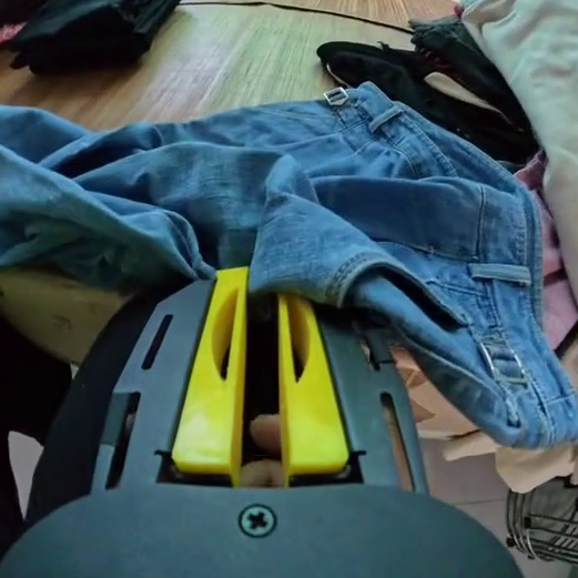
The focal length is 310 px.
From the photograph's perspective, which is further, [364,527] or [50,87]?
[50,87]

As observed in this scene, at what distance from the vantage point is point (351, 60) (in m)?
0.474

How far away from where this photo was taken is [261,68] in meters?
0.491

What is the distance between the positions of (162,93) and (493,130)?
1.874 ft

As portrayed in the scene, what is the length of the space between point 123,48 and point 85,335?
1.837 feet

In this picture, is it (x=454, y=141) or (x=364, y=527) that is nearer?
(x=364, y=527)

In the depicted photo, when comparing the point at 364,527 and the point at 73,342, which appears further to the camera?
the point at 73,342

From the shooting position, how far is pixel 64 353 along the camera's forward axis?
1.290ft

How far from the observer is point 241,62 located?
1.631 feet

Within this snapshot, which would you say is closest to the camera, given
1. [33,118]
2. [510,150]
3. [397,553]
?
[397,553]

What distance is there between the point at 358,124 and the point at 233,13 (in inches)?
22.46

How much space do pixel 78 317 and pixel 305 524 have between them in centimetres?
38.9

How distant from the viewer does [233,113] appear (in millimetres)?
399

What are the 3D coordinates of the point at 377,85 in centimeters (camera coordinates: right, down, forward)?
(15.7, -34.6, 46.0)

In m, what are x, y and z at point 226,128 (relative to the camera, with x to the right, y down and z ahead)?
(-0.083, -0.221, 0.389)

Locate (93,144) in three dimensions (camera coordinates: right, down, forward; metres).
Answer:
(-0.219, -0.165, 0.287)

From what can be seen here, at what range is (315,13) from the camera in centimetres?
63.9

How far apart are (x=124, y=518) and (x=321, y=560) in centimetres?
3.6

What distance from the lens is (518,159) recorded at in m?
0.406

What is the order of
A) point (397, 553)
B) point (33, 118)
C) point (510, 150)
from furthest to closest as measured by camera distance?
point (510, 150) > point (33, 118) > point (397, 553)

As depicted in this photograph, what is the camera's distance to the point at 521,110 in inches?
15.91

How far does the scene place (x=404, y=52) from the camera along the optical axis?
513mm

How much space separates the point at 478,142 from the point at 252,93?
0.385 meters
